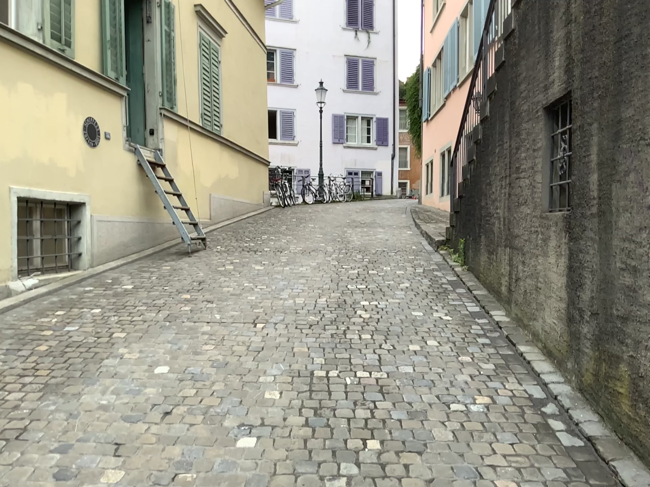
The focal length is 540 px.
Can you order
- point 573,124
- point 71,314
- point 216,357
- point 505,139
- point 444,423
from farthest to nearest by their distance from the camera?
point 505,139 > point 71,314 > point 216,357 > point 573,124 > point 444,423

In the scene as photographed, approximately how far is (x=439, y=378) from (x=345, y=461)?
111 cm

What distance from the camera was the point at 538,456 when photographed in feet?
8.24

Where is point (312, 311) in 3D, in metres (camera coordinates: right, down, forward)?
(-0.06, 0.58, 4.61)

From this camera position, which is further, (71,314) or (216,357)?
(71,314)

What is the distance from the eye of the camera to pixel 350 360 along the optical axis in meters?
3.58

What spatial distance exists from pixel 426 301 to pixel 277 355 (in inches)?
71.6

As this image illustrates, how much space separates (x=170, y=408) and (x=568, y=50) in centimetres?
311

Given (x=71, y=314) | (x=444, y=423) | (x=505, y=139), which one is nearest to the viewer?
(x=444, y=423)

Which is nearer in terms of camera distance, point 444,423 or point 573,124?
point 444,423

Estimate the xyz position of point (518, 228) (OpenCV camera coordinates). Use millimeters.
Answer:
(1562, -122, 4254)

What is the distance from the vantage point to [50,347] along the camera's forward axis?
12.1ft

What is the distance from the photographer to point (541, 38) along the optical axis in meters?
3.78

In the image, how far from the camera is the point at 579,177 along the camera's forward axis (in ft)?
10.2

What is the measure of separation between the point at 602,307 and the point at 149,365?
8.71 feet

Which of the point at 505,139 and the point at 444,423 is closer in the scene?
the point at 444,423

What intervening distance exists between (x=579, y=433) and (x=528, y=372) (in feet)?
2.41

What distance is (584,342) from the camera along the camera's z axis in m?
3.04

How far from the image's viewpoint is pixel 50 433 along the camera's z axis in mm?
2588

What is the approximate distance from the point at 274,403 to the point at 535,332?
2014mm

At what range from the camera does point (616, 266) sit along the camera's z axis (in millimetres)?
2629

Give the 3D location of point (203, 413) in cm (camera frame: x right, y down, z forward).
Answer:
(-61, 89, 283)

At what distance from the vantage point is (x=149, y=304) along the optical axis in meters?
4.72
